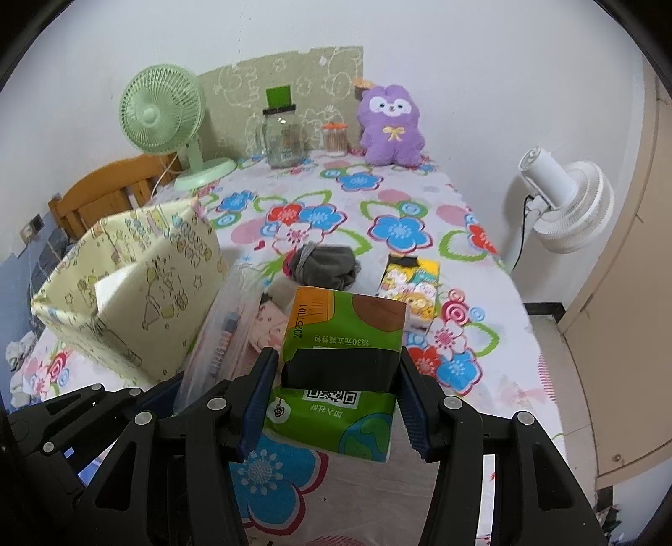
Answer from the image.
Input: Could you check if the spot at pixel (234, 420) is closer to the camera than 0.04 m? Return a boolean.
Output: false
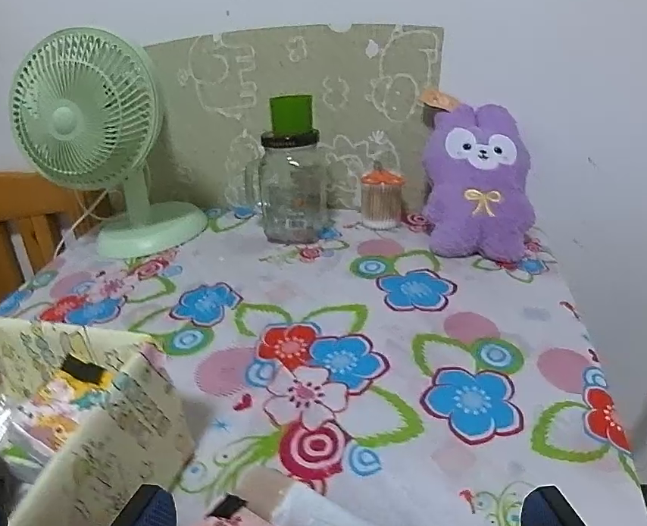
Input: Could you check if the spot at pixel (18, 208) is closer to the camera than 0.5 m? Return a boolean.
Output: false
